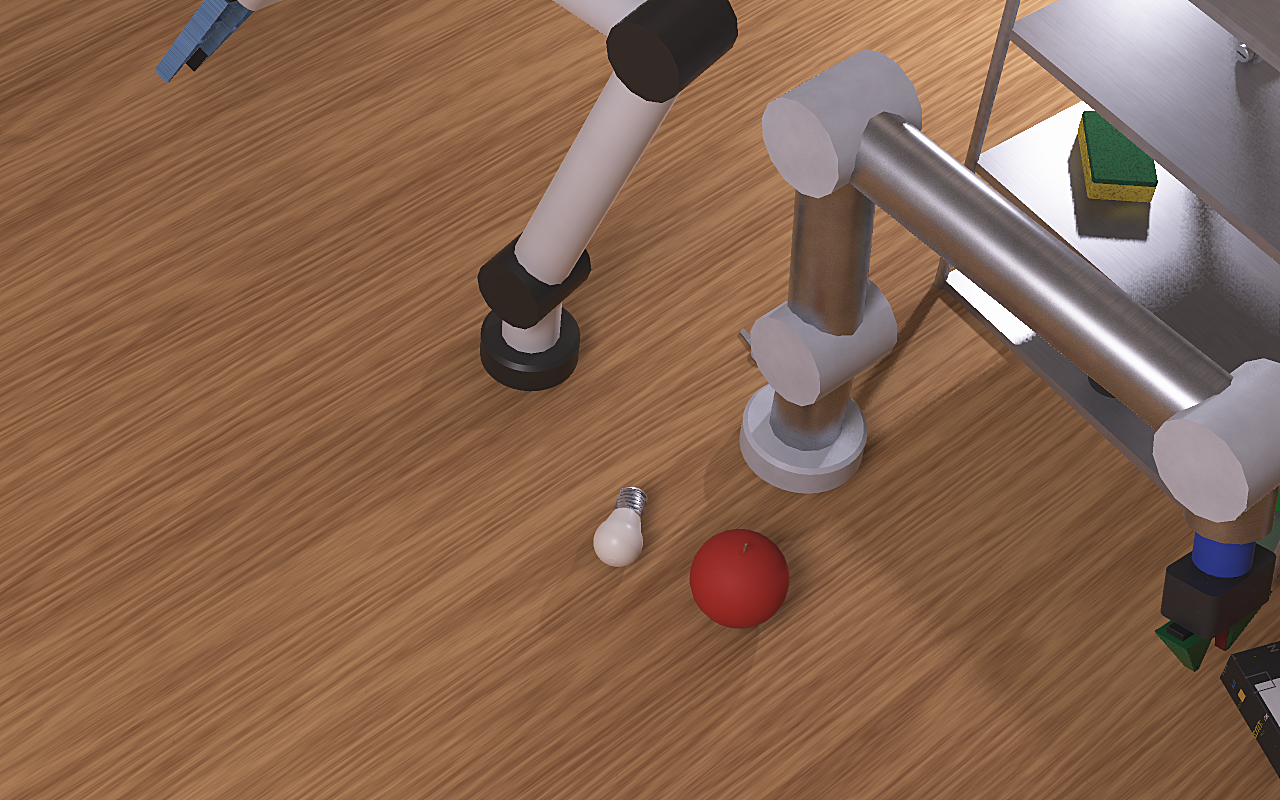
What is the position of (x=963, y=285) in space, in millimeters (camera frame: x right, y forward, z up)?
(312, 2269, 110)

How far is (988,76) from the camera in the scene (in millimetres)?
2073

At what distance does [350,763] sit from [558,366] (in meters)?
0.435

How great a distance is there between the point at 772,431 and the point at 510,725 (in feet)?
1.219

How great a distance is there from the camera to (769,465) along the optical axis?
2087 millimetres

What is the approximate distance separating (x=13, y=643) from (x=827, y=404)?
2.342 feet

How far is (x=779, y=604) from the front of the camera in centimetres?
197.4

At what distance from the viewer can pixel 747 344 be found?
2.214 metres

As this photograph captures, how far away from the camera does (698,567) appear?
1971 millimetres

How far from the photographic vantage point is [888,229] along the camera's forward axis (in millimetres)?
2326

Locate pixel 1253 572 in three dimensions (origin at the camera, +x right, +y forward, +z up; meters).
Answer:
(0.461, 1.769, -0.130)

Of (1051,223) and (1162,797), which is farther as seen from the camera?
(1051,223)

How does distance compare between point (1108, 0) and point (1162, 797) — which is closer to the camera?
point (1162, 797)

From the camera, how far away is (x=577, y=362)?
2177 millimetres

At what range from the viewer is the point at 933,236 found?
5.895ft

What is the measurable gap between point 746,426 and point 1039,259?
0.423 metres

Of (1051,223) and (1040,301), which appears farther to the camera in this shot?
(1051,223)
